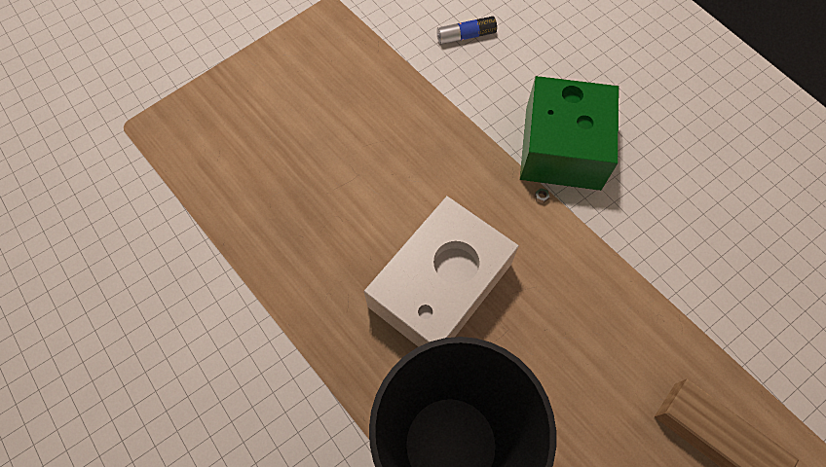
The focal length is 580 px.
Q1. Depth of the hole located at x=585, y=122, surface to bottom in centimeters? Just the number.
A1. 0.4

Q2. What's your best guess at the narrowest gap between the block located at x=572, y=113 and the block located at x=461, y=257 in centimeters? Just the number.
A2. 6.2

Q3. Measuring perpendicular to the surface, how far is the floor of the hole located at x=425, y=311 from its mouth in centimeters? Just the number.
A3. 0.6

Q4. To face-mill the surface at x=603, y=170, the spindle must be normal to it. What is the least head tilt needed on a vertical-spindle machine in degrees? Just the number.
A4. 90

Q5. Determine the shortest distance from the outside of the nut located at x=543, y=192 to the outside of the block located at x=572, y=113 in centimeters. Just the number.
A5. 0.8

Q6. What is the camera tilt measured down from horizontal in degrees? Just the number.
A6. 66

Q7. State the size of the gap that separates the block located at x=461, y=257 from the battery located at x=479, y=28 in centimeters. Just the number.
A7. 16.2

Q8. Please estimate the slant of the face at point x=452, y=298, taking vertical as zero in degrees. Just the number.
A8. 90

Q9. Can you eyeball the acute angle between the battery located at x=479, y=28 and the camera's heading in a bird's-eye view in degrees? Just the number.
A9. 76

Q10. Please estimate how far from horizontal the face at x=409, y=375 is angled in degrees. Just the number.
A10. 83

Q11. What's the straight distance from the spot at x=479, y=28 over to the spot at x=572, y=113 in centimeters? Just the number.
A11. 12.7

